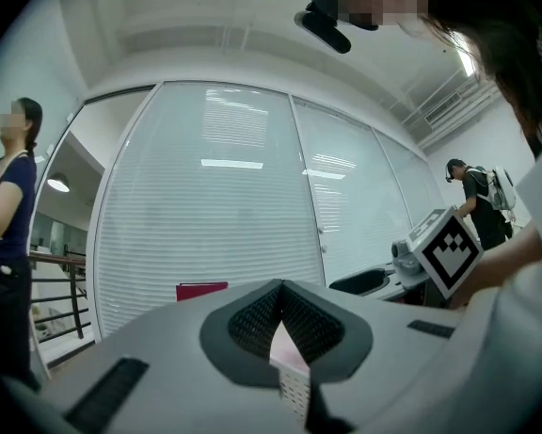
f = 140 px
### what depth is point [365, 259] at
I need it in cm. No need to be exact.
around 73 centimetres

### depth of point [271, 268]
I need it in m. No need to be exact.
around 0.60 metres

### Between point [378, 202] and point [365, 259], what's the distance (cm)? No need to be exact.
around 49 centimetres

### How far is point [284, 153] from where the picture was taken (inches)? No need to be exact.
around 31 inches

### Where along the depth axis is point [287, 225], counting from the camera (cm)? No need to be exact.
around 67 centimetres

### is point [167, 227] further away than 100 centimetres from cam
no

